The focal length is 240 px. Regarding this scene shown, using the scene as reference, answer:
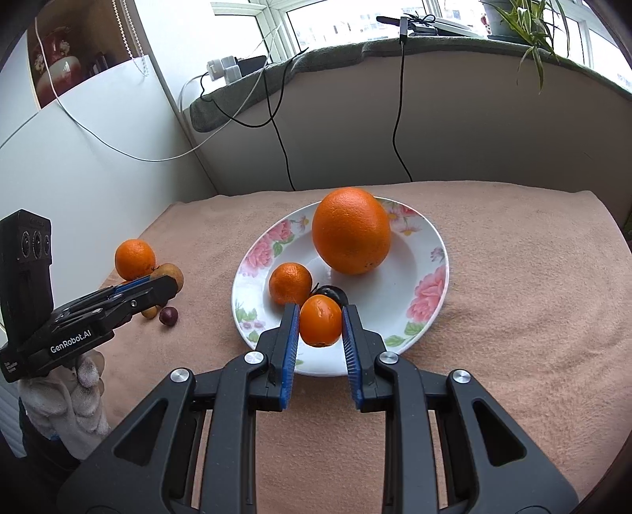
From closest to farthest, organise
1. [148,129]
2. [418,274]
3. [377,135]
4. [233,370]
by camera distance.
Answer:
[233,370] < [418,274] < [377,135] < [148,129]

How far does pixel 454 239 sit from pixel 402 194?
96 mm

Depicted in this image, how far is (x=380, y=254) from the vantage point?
0.180 m

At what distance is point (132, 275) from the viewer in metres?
0.293

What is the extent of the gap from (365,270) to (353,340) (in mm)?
104

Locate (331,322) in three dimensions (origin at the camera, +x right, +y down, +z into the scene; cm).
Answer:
(0.7, 3.5, 11.6)

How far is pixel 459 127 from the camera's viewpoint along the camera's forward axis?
317 mm

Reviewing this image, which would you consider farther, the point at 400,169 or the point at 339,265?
the point at 400,169

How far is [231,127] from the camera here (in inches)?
18.11

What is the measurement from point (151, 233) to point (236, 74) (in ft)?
1.266

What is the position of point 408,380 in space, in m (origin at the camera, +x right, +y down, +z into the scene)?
(0.028, 0.040, 0.064)

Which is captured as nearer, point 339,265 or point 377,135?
point 339,265

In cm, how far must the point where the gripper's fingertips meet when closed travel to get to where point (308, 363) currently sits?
3.8

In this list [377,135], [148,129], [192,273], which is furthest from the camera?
[148,129]

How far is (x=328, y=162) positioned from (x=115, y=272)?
487mm

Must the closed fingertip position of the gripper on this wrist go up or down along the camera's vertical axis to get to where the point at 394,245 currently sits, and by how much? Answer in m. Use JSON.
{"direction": "up", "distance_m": 0.040}

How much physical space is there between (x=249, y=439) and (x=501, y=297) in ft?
0.646

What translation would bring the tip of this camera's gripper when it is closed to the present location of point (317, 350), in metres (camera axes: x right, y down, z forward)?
(-0.001, 0.032, 0.028)

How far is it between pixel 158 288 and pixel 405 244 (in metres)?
0.200

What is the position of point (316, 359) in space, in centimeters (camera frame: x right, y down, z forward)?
(-0.1, 7.0, 14.5)

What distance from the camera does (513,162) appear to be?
1.025 feet

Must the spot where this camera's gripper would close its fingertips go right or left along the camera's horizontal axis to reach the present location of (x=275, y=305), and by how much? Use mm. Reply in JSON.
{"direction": "left", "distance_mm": 37}

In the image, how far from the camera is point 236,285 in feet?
0.671

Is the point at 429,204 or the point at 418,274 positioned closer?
the point at 418,274

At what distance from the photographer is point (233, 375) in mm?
67

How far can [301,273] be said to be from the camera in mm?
192

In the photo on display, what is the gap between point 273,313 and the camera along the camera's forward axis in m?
0.194
